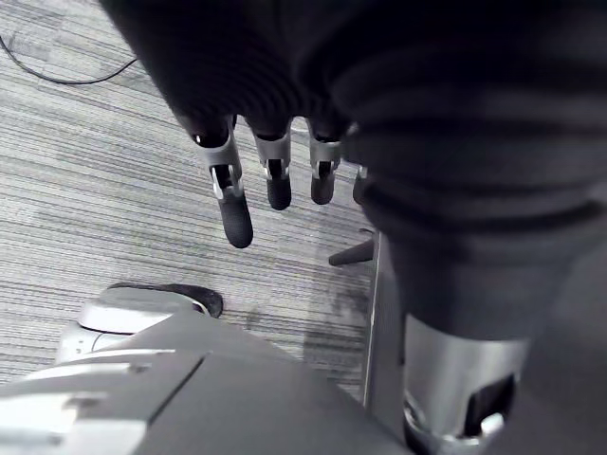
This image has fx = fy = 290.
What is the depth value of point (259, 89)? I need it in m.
0.084

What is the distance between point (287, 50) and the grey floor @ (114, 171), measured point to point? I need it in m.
0.572

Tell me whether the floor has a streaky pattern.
Yes, it does.

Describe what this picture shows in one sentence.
A black and silver robotic hand with jointed fingers reaches over a grey streaked floor, with a smooth grey and white structure below it and a thin dark cable at the upper left.

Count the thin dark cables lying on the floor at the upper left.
One

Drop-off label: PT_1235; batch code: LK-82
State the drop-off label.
PT_1235

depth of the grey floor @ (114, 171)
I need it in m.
0.513

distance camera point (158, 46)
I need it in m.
0.071

